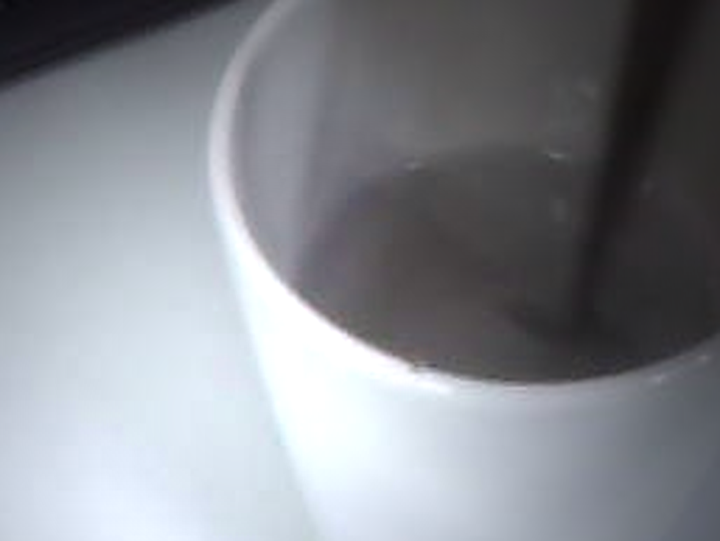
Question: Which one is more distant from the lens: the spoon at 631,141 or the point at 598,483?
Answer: spoon at 631,141

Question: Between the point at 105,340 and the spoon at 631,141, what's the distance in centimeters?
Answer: 14.1

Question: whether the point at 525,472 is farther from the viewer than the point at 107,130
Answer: No

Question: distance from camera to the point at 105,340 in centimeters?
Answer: 29.6

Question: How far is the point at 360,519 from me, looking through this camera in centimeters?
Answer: 20.0

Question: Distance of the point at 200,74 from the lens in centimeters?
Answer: 34.0

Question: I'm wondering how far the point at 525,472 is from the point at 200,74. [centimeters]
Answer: 20.5

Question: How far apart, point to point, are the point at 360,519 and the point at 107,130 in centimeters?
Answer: 16.4

